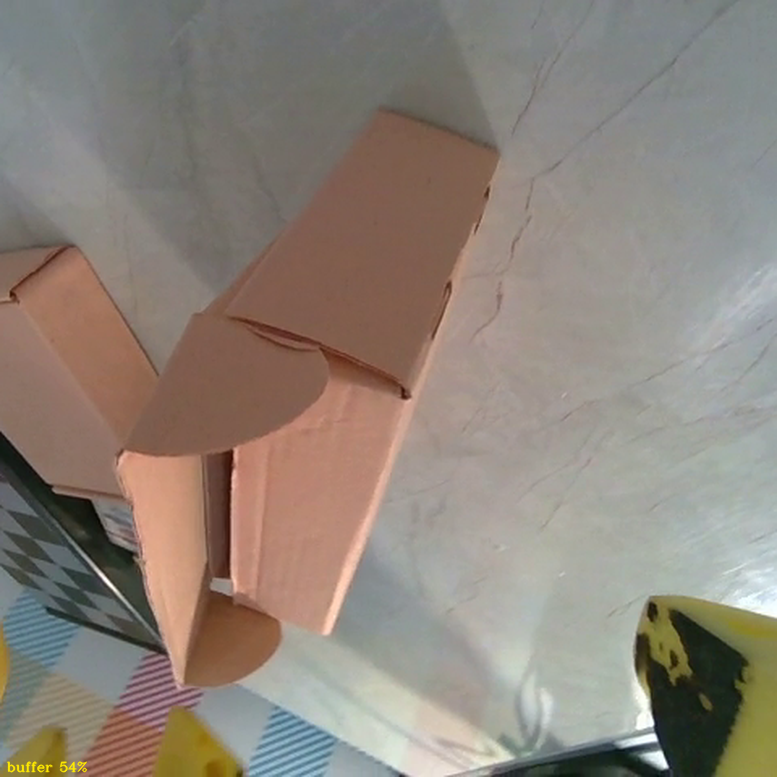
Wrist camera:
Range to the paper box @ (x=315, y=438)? 14.9 cm.
